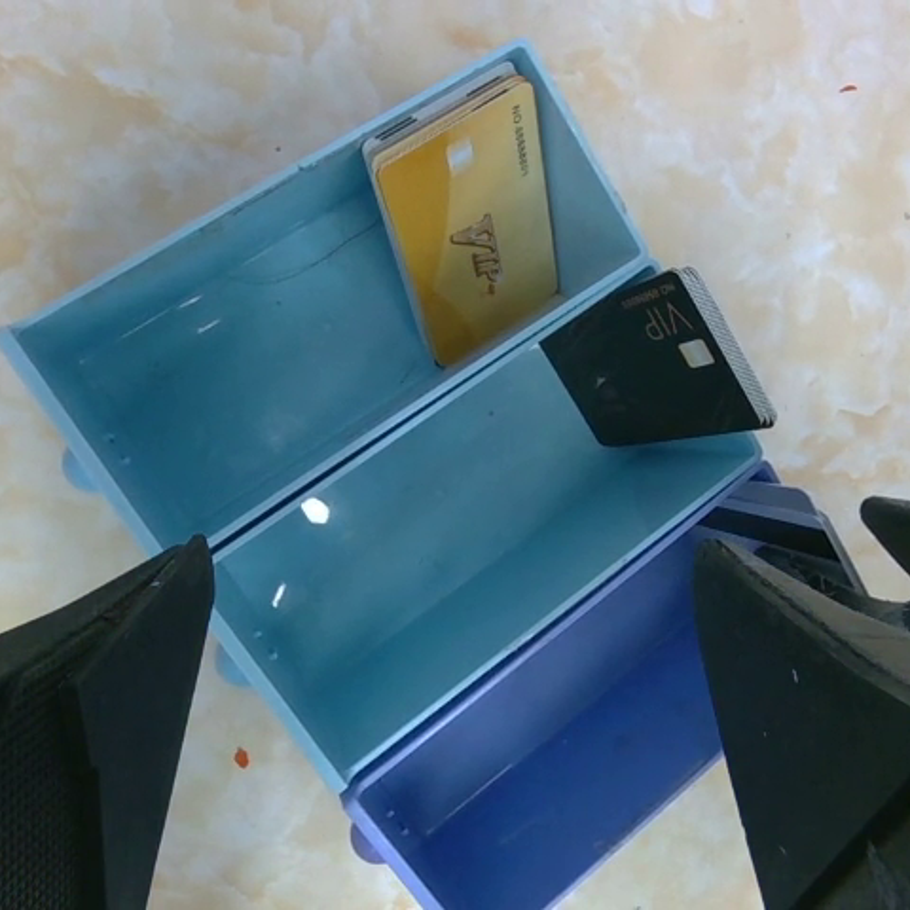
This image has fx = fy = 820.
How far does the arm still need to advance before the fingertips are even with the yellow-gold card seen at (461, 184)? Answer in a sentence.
The forward distance from the fingertips along the tool axis to the yellow-gold card seen at (461, 184) is 14.1 cm.
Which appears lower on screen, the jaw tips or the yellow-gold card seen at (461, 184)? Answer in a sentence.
In the image, the jaw tips appear lower than the yellow-gold card seen at (461, 184).
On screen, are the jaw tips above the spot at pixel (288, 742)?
Yes.
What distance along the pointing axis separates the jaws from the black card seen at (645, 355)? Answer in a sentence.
For the fingertips to be even with the black card seen at (645, 355), the arm must advance 11.3 cm.
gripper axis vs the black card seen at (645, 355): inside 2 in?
no
